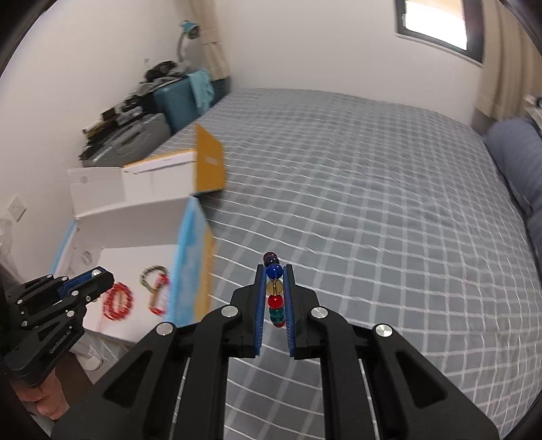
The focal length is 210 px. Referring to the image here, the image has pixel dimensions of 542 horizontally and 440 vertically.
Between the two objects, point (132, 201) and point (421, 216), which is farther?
point (421, 216)

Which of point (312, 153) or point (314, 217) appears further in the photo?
point (312, 153)

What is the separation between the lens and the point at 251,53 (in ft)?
2.979

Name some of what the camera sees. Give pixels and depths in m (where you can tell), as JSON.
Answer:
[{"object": "grey checked bedspread", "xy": [373, 219], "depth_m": 0.409}, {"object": "multicoloured bead bracelet", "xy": [275, 298]}]

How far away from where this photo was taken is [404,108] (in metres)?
0.761

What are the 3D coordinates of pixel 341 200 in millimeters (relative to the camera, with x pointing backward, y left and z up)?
(-459, -147, 45)

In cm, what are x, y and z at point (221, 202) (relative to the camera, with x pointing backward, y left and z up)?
(-48.6, 13.2, 4.2)

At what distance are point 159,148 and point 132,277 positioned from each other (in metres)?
0.656

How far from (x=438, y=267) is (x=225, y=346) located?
40.8 centimetres

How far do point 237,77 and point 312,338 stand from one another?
1384mm

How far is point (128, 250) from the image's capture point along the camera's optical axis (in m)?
0.390

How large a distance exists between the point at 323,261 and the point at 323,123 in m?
0.628

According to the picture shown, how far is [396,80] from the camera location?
731mm

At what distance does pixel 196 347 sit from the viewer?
2.09 inches

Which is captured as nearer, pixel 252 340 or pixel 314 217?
pixel 252 340

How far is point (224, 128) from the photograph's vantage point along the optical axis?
835 millimetres

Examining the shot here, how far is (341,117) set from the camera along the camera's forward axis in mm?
775

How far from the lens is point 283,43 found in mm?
816
